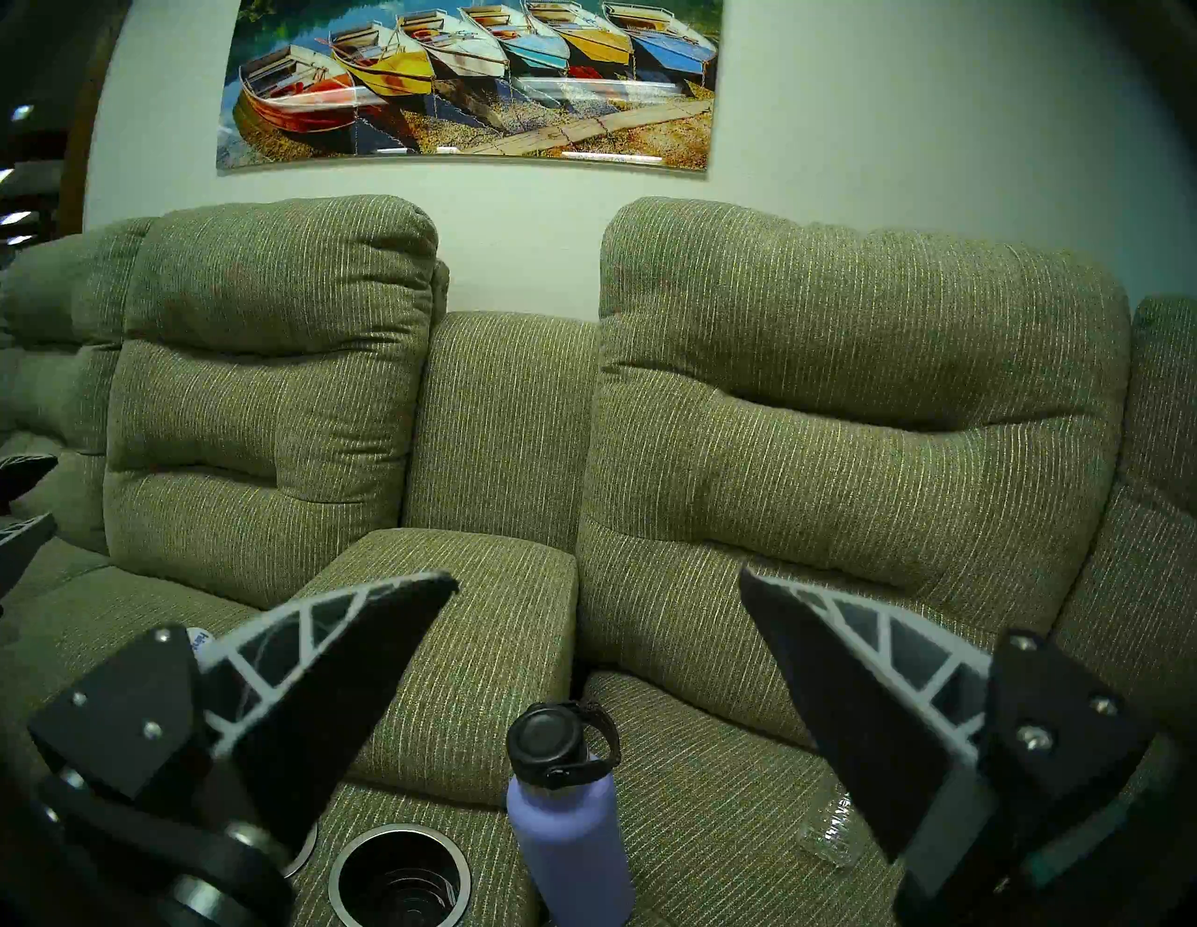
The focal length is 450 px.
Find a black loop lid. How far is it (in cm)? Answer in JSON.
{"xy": [546, 745], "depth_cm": 25.2}
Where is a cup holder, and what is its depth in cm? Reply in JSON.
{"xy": [400, 873], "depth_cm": 31.0}
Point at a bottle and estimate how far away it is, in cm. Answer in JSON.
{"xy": [563, 816], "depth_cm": 25.0}
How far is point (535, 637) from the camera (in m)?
0.455
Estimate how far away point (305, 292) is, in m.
0.607
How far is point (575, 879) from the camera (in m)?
0.261
